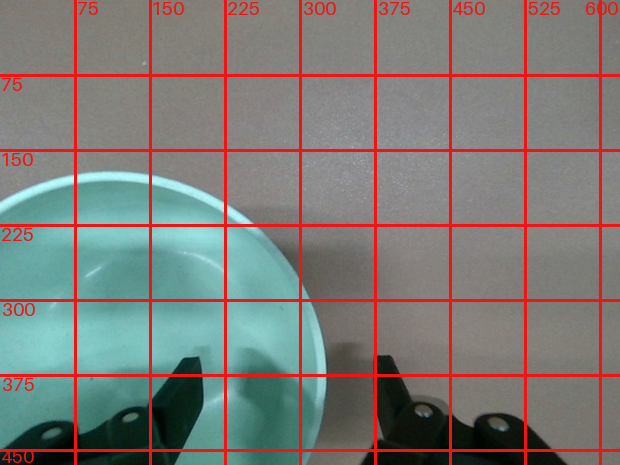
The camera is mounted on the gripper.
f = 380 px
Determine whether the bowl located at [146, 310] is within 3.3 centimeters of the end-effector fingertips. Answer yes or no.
no
